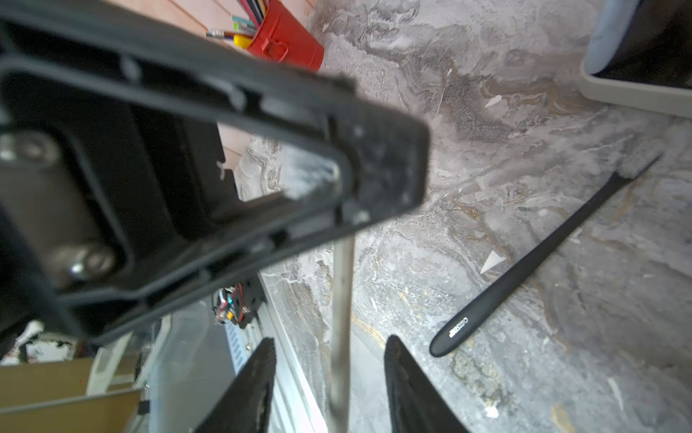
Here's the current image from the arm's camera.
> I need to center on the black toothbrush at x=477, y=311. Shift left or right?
That's right.
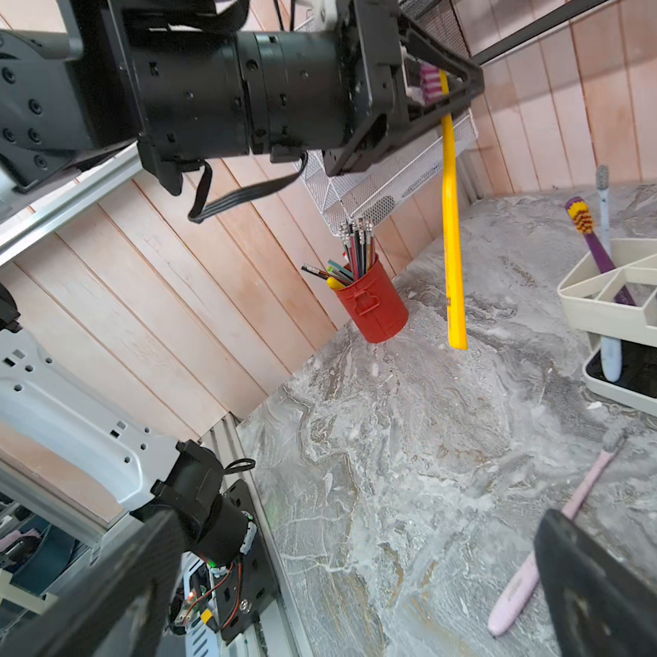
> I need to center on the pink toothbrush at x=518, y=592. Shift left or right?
That's right.
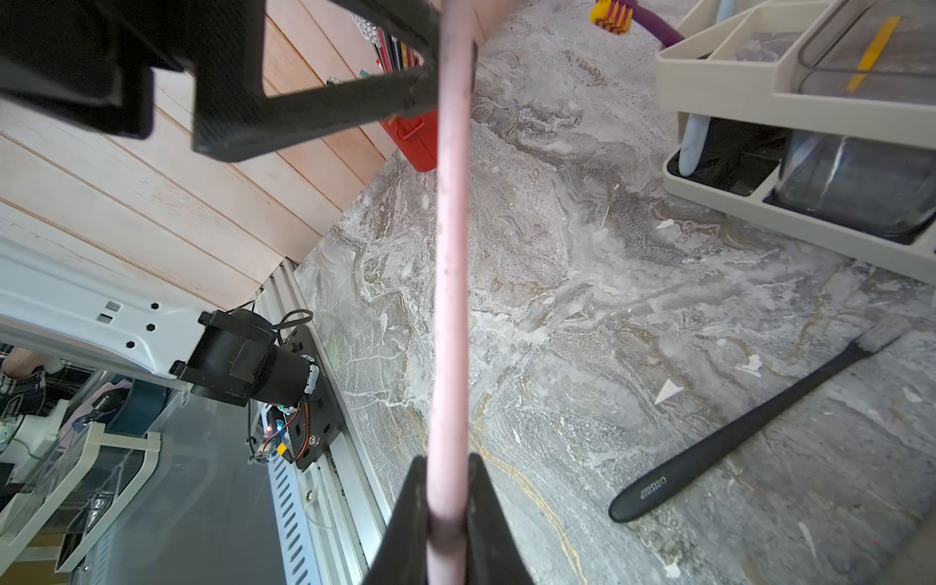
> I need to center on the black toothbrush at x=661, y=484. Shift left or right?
That's right.
